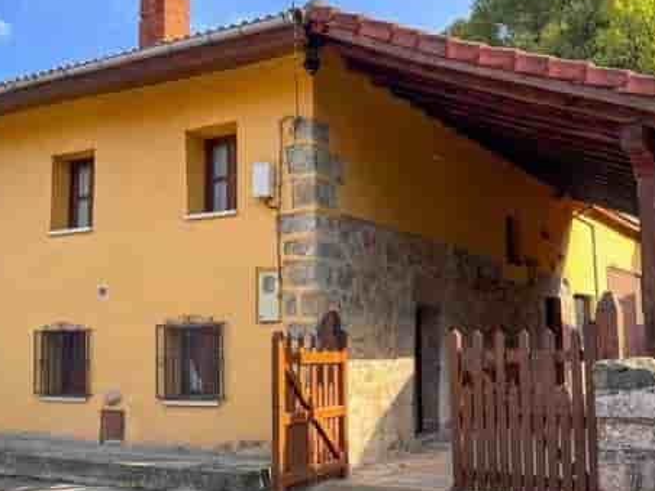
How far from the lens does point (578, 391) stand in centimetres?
572

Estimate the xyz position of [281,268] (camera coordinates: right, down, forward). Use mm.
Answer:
(-466, 240, 7949)

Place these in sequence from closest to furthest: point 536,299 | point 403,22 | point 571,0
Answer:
point 403,22 → point 536,299 → point 571,0

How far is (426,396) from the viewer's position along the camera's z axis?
10.2 meters

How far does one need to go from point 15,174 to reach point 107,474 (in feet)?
15.3

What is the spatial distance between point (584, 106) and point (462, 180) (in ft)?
15.9

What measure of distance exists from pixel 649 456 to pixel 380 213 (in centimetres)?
458

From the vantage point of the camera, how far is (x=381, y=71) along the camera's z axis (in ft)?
27.5

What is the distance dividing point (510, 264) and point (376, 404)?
4987 mm

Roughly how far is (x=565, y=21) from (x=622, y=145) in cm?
2257

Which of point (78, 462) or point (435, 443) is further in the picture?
point (435, 443)

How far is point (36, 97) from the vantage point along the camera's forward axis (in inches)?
371

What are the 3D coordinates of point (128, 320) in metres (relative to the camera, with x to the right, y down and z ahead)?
(-2.30, 0.88, 9.03)

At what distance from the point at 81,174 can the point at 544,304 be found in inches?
319

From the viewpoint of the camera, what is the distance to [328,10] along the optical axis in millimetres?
7222

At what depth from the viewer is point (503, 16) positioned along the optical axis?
97.5ft

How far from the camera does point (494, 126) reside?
9578 millimetres

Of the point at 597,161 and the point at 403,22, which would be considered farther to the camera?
the point at 597,161

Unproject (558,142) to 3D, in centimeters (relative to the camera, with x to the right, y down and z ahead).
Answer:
(270, -120, 895)

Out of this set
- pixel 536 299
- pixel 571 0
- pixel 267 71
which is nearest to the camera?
pixel 267 71

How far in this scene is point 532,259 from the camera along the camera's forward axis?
526 inches

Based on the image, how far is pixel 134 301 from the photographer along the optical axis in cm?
902
